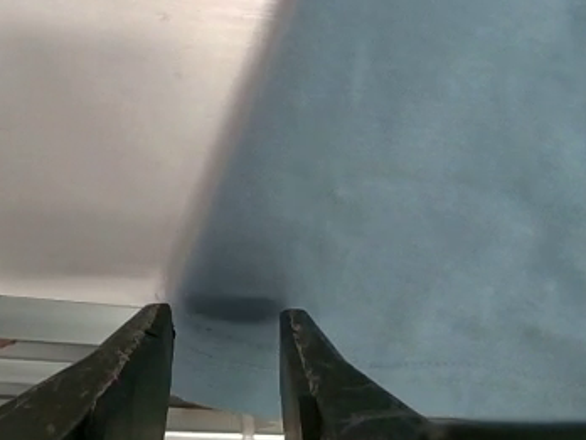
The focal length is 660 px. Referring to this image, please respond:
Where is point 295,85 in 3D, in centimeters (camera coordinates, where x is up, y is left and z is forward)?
(2.8, 0.0, 14.1)

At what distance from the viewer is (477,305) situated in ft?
0.560

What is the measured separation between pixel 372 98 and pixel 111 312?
8.7 cm

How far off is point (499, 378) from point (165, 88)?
119 millimetres

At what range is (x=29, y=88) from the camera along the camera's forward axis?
13.2 centimetres

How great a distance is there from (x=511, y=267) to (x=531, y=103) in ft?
0.132

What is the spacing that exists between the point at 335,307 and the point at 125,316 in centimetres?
5.6

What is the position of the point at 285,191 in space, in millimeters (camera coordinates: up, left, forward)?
(6, 2, 153)

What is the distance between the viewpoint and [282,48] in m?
0.136

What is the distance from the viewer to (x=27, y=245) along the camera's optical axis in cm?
15.3

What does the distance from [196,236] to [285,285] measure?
0.025 metres

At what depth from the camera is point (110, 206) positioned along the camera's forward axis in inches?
5.92

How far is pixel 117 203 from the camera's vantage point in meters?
0.150

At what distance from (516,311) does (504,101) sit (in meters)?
0.056

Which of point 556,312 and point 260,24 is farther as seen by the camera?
point 556,312

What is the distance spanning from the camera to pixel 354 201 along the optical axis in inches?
6.09

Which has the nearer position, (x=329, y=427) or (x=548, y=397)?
(x=329, y=427)

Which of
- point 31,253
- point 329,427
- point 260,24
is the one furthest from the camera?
point 31,253

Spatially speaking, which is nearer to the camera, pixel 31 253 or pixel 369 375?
pixel 31 253

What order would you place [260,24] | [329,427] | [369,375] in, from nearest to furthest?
[329,427]
[260,24]
[369,375]

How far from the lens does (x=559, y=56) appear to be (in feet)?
0.477

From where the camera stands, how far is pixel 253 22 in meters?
0.132

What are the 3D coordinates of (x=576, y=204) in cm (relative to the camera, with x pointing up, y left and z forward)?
(0.3, -6.6, 15.8)
